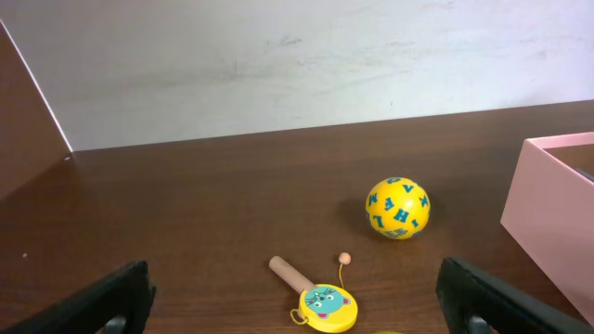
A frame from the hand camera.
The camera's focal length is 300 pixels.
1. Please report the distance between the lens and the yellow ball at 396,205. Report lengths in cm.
29.8 centimeters
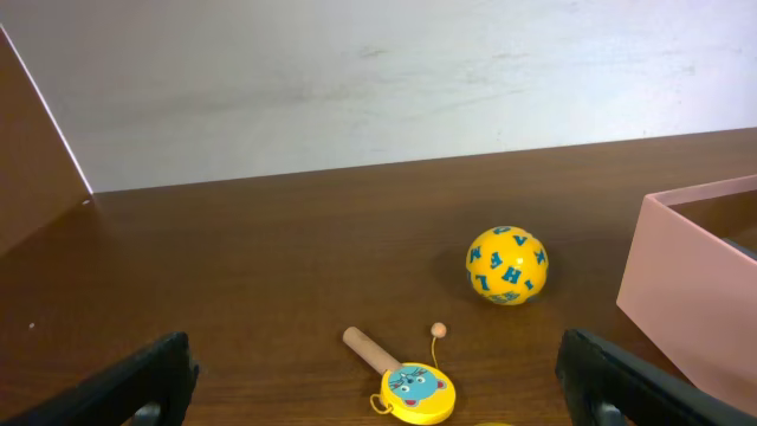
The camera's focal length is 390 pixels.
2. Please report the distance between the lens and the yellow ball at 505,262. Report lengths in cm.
31.4 centimeters
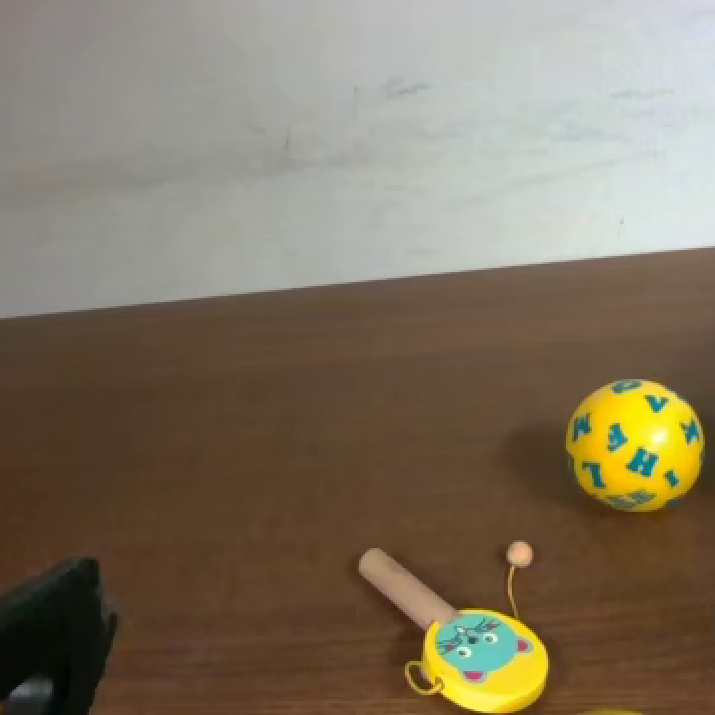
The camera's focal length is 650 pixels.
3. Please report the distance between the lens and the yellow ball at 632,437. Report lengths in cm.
31.4 centimeters
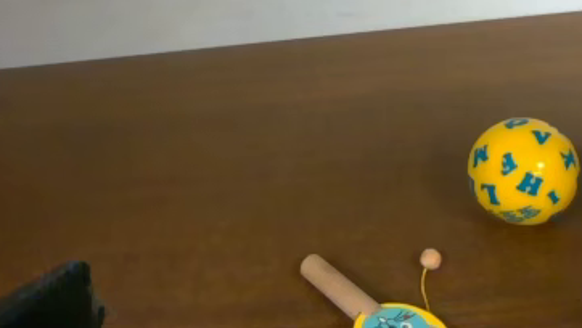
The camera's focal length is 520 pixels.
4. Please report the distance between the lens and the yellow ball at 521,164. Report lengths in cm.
31.4 centimeters
